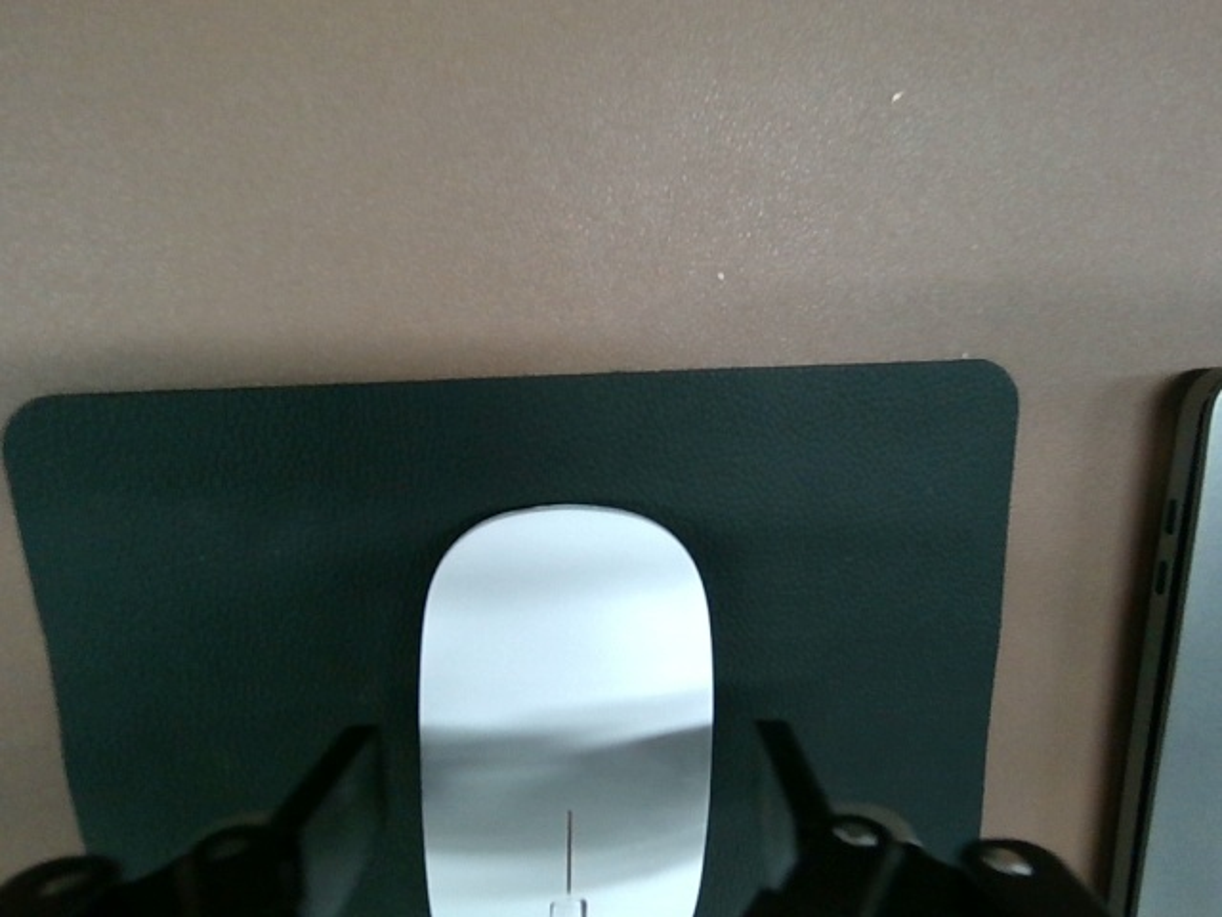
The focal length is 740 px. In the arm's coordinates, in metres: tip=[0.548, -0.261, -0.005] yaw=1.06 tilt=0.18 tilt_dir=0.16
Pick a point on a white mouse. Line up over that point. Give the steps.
White mouse: pixel (569, 688)
Where the gripper would land: (570, 746)
Error right in the picture ≈ 0.000 m
Error up in the picture ≈ 0.020 m
Picture right, in the arm's axes = (cos(yaw), sin(yaw)) = (cos(1.06), sin(1.06)) = (0.489, 0.872)
Picture up, in the arm's axes = (-sin(yaw), cos(yaw)) = (-0.872, 0.489)
Move = error right × picture right + error up × picture up = 0.000 × (0.489, 0.872) + 0.020 × (-0.872, 0.489) = (-0.017, 0.010) m
Goal = tip + move = (0.548, -0.261) + (-0.017, 0.010) = (0.531, -0.251) m
Distance to move = √((-0.017)² + 0.010²) = 0.01972 m
Already lined up (within 0.02 m)? 0.01972 < 0.02, so yes
